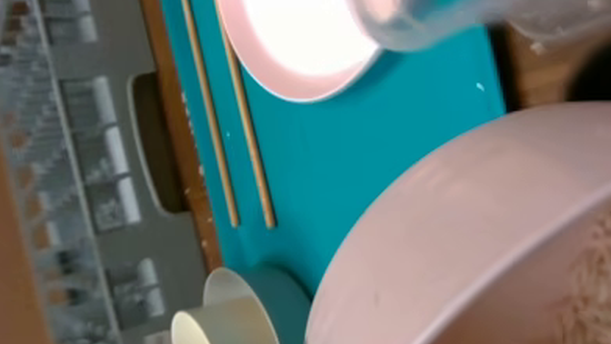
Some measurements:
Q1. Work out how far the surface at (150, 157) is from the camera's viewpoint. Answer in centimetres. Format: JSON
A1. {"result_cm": 53.4}

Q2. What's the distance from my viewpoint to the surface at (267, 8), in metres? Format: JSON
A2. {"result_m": 0.349}

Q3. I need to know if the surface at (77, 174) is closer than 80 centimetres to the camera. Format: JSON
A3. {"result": true}

